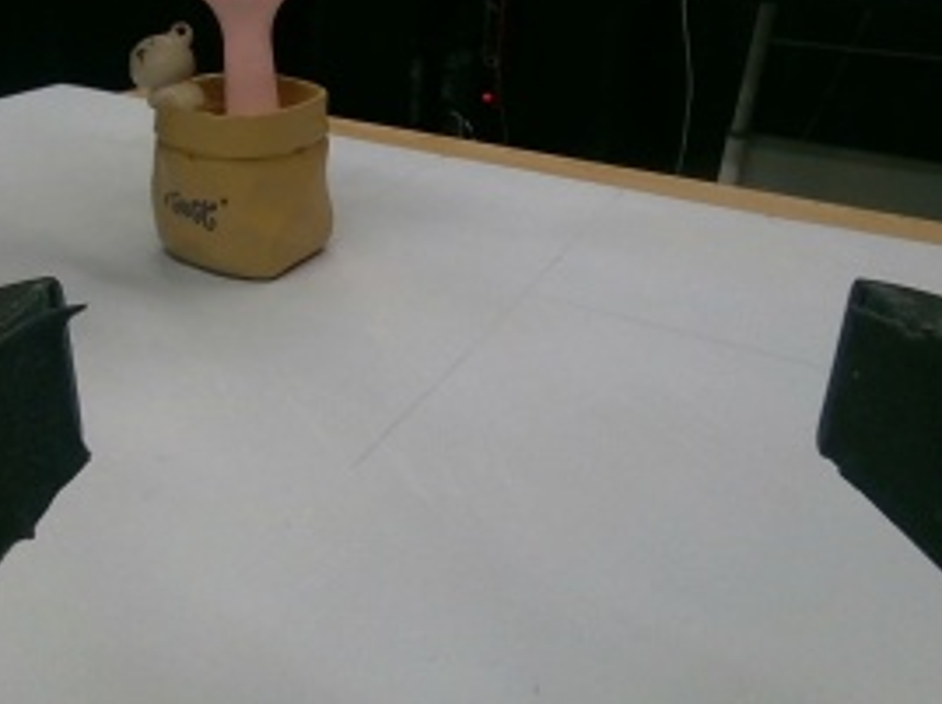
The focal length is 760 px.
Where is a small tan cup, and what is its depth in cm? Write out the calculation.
Position in the image: (243, 208)
Edge pixels: (152, 178), (323, 178)
Size in pixels = 323 - 152 = 171 px
Real size ≈ 7.7 cm
Depth = focal length × real size / size in pixels = 760 × 7.7 / 171 = 34.2 cm
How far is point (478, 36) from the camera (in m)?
2.022
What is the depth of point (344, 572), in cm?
19.6
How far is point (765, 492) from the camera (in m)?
0.221
